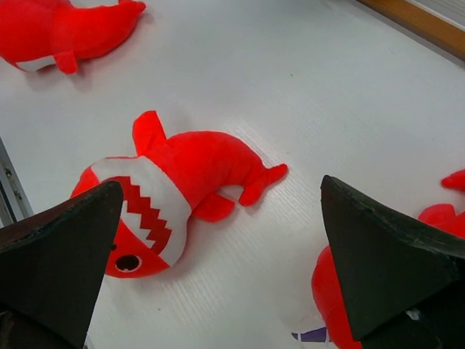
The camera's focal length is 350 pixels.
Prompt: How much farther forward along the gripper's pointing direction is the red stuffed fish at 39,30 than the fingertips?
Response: 13.0 inches

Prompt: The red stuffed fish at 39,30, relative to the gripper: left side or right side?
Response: left

